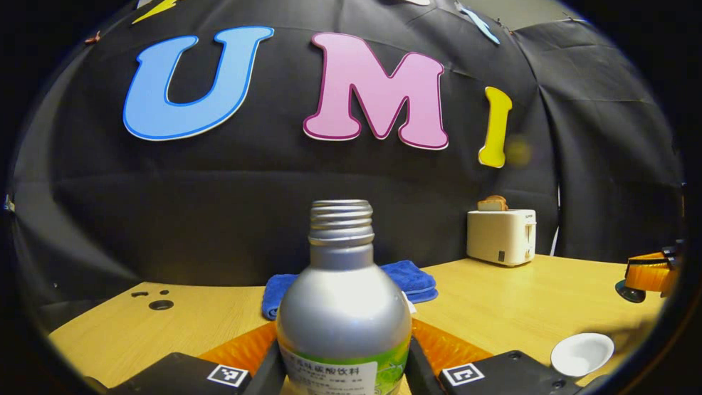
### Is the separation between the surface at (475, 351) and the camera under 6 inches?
yes

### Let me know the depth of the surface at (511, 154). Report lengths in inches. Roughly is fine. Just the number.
26

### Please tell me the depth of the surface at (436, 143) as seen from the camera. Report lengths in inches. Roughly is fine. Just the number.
21

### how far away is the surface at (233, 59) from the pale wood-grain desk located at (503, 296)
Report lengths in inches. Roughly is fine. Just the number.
30

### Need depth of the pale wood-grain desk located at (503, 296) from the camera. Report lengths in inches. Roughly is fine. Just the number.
13

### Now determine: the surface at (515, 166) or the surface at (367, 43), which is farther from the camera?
surface at (515, 166)

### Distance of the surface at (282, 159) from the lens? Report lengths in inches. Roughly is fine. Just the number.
16

